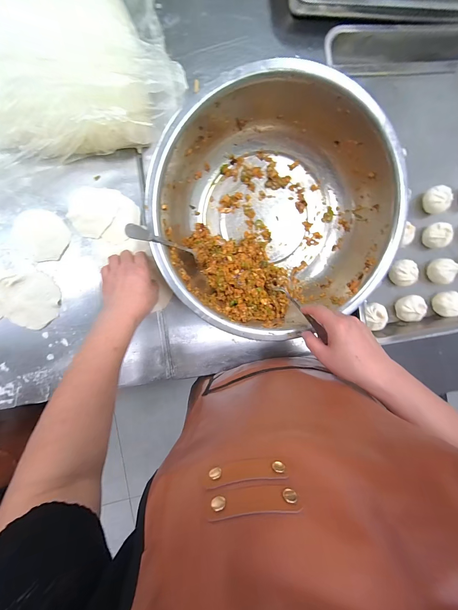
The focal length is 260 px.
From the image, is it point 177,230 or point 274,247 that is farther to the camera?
point 274,247

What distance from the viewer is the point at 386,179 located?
15.46 inches

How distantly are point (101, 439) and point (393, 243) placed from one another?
488 mm

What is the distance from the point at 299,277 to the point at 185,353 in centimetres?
26.6

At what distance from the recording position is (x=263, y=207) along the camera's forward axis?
1.582 feet

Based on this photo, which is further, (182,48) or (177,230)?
(182,48)

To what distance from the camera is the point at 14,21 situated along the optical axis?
37.7 cm

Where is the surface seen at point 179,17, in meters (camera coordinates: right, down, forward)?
(-0.093, -0.541, 0.490)

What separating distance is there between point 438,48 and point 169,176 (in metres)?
0.661

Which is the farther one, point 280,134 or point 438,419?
point 280,134

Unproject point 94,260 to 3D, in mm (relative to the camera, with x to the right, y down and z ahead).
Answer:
(-245, -81, 478)

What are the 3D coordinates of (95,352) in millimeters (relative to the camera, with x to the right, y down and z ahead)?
(-162, 57, 318)

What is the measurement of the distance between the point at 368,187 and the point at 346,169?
0.051 metres

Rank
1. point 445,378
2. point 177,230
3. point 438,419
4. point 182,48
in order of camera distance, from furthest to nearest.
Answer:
point 445,378
point 182,48
point 177,230
point 438,419

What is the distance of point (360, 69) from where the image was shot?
54.3 centimetres

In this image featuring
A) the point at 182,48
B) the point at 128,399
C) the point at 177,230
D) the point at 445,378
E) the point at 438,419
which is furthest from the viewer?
the point at 445,378

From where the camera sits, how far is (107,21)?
40.9cm

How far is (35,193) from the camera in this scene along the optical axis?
1.515 feet

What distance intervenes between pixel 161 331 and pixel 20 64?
0.450m

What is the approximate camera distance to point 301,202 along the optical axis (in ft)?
1.567

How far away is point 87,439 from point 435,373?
200.4cm

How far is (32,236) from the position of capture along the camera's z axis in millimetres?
459

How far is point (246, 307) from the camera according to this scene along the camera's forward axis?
0.442 metres
